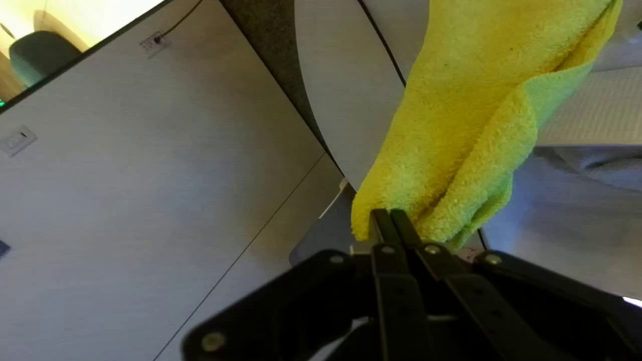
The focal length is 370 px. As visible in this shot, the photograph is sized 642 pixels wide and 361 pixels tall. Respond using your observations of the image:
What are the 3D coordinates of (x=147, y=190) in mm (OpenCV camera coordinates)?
(-779, 33, 1626)

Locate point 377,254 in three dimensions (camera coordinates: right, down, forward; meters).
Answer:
(0.018, 0.024, 0.125)

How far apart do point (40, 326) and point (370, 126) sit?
142.6 cm

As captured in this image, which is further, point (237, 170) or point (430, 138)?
point (237, 170)

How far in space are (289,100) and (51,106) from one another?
110.4 centimetres

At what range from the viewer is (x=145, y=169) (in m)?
1.627

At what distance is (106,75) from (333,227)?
1.161m

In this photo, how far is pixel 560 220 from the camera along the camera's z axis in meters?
0.649

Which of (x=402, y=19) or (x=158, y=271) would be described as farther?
(x=158, y=271)

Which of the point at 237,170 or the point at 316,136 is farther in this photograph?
the point at 316,136

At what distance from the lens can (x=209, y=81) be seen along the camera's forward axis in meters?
1.804

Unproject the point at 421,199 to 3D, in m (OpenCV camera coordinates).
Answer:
(0.047, 0.008, 0.178)

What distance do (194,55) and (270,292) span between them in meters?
1.875

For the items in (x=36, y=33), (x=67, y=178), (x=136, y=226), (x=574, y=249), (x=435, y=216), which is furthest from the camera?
(x=36, y=33)

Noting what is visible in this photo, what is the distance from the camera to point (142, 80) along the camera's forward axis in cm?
162.9

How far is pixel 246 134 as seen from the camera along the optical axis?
1913 mm

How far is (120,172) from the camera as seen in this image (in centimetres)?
156.6

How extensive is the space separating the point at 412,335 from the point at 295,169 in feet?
6.637

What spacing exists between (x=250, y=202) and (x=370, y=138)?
1.153 m

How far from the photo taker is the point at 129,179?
62.46 inches

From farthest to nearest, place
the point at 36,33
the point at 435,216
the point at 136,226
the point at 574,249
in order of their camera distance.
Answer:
the point at 36,33 → the point at 136,226 → the point at 574,249 → the point at 435,216

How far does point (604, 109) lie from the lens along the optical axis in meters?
0.419

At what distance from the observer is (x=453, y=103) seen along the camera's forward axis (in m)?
0.184
